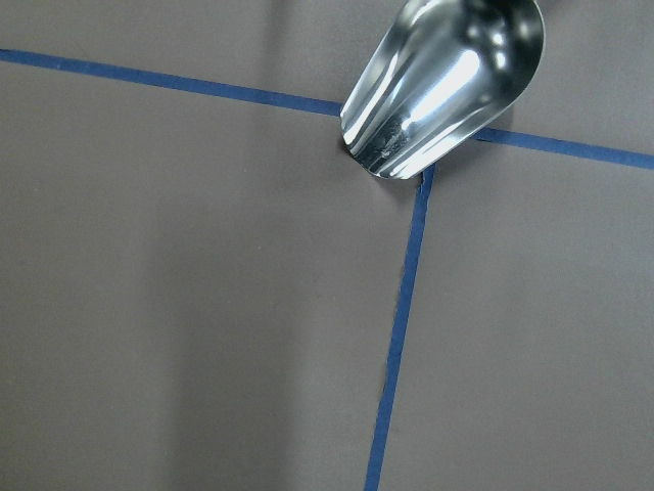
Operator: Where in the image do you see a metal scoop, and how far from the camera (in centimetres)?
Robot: (450, 73), 32.9 cm
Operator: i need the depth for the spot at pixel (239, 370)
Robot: 35.7 cm
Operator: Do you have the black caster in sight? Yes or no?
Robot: No
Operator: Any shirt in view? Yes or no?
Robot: No
